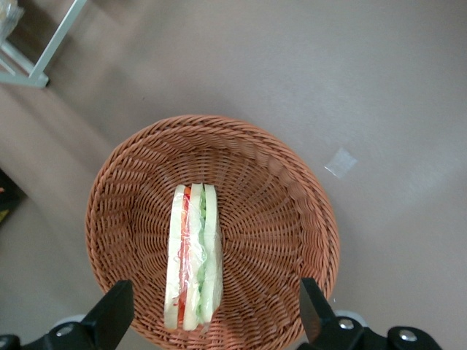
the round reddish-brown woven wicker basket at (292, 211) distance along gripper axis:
17.4 centimeters.
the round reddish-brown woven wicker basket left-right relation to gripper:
Right.
